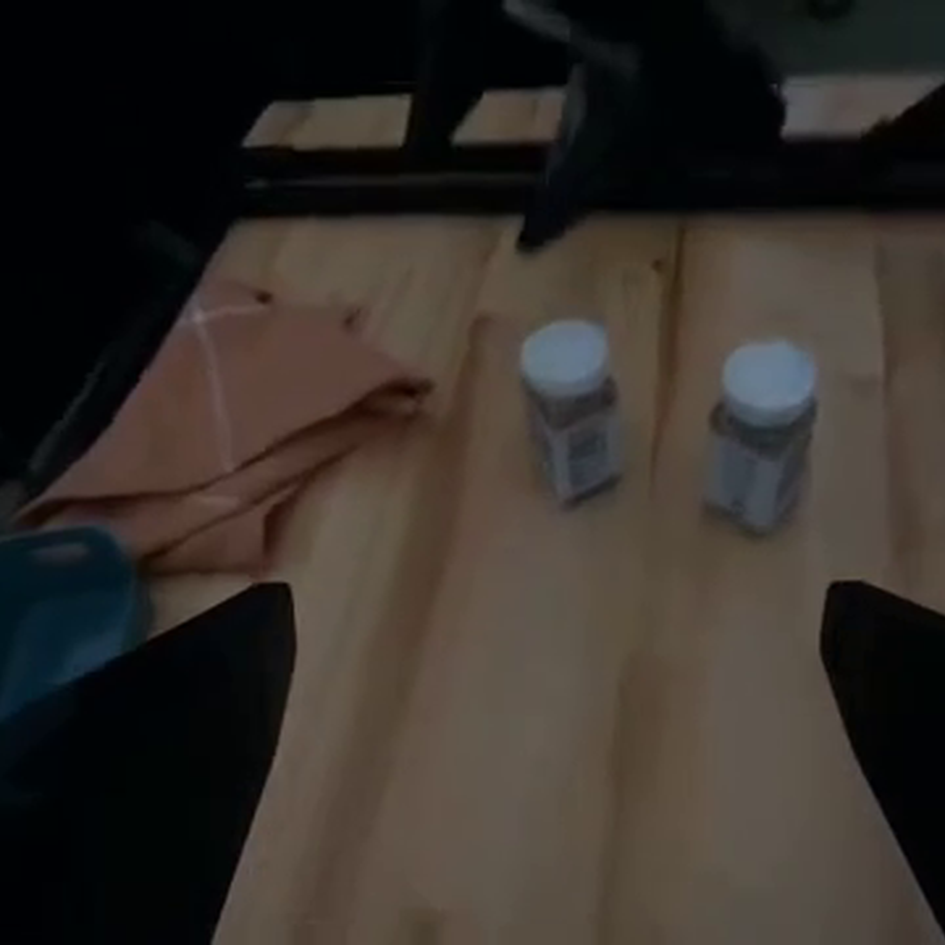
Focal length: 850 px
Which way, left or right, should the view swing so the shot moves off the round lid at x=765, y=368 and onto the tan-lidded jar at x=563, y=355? Left.
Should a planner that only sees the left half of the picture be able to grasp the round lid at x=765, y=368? No.
